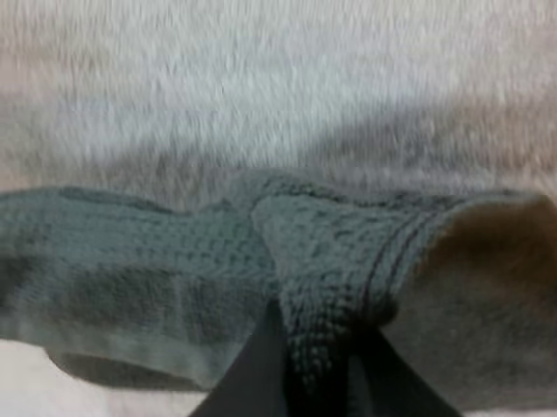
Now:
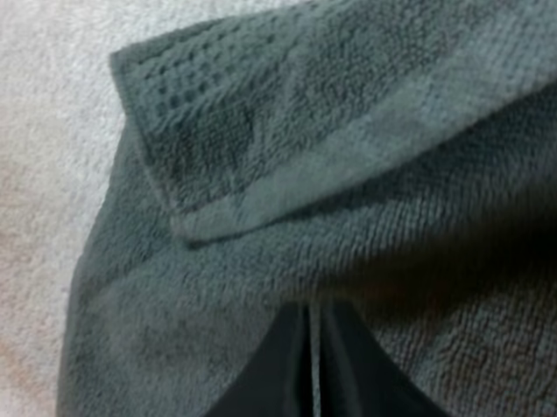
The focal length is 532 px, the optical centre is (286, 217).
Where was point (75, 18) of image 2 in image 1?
out of view
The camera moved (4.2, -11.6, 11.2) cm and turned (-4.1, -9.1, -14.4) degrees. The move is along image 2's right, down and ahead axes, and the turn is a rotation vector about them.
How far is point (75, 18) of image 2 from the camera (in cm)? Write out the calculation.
Same point in image 1: out of view, so can't triangulate
Depth by eye ~ 24.2 cm
